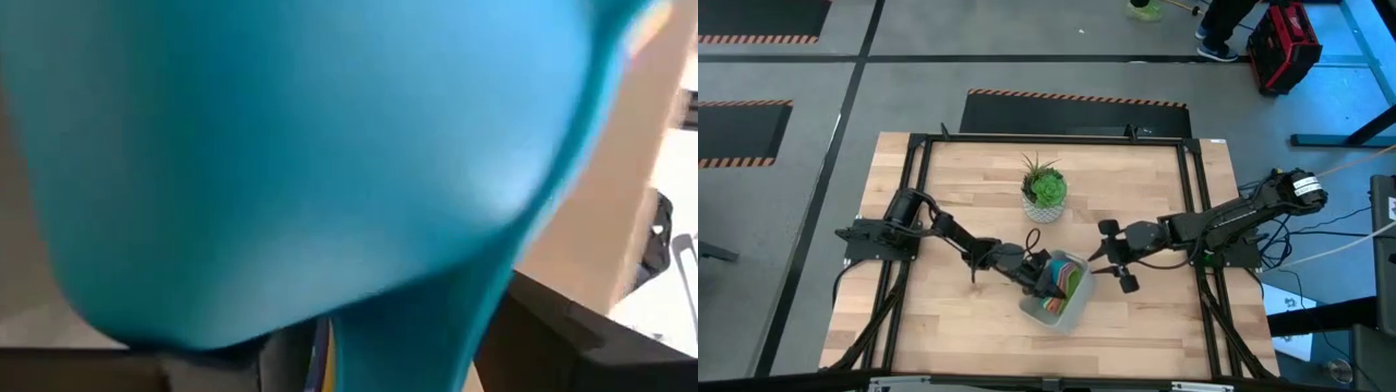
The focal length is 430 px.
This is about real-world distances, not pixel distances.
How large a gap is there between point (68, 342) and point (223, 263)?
0.09m

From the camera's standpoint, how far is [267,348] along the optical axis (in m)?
0.06

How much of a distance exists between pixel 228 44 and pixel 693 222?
345.6cm

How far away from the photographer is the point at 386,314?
0.07 m

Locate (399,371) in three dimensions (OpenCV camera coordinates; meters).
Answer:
(0.009, 0.032, 0.077)

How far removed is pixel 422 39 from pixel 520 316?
0.05m

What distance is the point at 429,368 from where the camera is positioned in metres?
0.07

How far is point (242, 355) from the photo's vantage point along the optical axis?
0.187ft

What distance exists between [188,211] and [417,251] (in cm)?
3.3

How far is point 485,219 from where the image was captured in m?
0.06

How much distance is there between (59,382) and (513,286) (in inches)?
2.84

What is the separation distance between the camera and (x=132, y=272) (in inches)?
2.18

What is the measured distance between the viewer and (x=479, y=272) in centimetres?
6.8

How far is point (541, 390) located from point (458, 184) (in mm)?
37

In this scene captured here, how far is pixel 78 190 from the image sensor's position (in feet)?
0.18

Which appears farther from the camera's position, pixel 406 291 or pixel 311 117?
pixel 406 291

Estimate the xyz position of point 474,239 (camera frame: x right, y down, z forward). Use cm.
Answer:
(1.9, 0.7, 6.5)

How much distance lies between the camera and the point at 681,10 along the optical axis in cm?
14.7

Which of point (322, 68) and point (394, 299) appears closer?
point (322, 68)

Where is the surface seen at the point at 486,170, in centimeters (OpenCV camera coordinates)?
(2.0, -0.4, 6.1)
